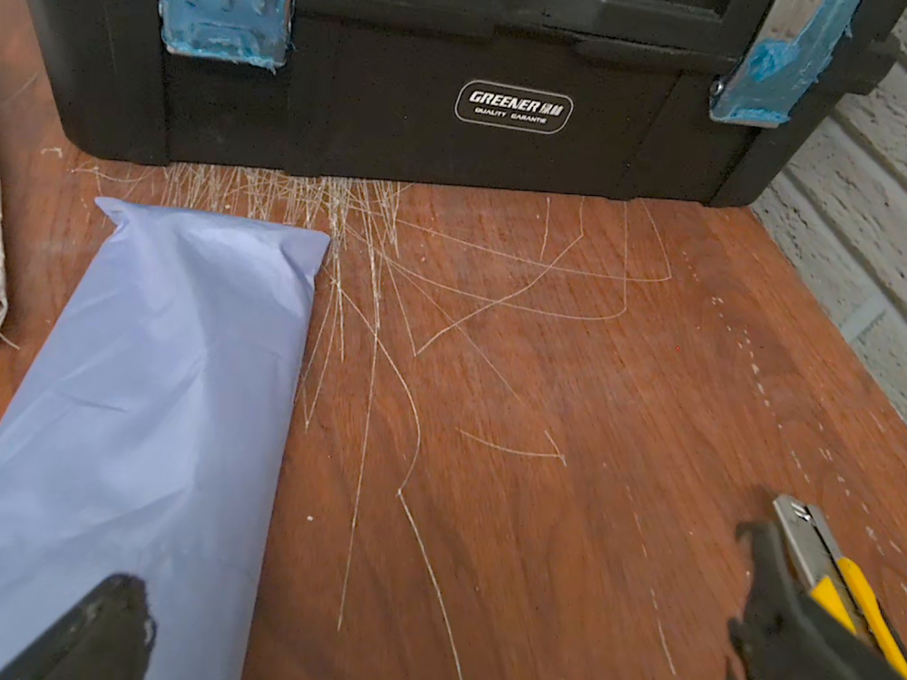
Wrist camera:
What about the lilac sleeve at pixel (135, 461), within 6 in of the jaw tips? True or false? True
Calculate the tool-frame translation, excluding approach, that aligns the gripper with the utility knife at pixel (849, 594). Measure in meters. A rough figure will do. Right by 0.15 m / down by 0.12 m
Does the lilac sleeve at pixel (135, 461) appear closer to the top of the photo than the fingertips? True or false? True
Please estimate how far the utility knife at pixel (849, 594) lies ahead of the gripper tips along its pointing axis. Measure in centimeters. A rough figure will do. About 9 cm
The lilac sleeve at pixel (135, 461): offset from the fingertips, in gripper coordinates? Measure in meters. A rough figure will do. Left by 0.09 m / down by 0.04 m / forward by 0.07 m
